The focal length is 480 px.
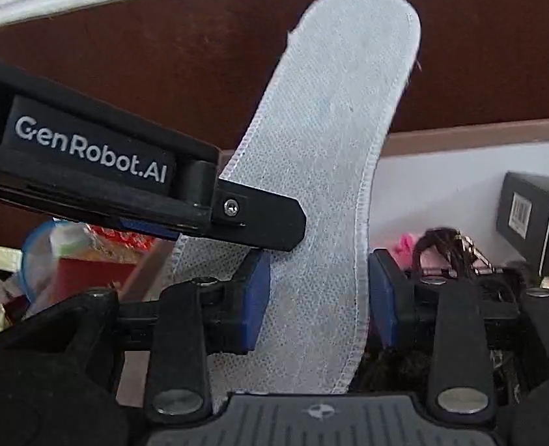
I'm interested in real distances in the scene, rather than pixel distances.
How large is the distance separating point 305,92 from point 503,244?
0.221m

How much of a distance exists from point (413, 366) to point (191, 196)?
11.6cm

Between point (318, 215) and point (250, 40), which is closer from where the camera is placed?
point (318, 215)

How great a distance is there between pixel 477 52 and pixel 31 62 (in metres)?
0.371

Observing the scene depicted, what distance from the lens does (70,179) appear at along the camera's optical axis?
7.8 cm

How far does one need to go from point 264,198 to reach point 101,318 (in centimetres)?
5.8

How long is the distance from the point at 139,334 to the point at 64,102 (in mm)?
45

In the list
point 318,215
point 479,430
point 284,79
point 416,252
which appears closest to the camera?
point 479,430

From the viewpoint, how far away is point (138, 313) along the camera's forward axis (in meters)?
0.094

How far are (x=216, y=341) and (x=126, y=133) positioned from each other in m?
0.044

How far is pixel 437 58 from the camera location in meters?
0.300

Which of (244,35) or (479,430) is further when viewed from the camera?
(244,35)

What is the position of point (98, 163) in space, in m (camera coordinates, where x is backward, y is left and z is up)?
(-0.089, 0.034, 0.010)

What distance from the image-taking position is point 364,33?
16.8cm

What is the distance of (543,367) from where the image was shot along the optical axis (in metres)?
0.067

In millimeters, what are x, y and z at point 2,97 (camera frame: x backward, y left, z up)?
(-74, 48, 20)

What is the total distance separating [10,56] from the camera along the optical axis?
0.386 m

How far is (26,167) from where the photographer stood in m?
0.074

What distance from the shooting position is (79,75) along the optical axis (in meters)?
0.375

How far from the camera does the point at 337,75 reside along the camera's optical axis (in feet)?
0.544

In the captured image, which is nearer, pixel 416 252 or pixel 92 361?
pixel 92 361

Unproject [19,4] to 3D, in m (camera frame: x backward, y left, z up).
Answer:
(-0.379, 0.246, 0.193)

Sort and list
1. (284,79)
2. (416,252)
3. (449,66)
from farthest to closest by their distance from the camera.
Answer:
(449,66) → (416,252) → (284,79)
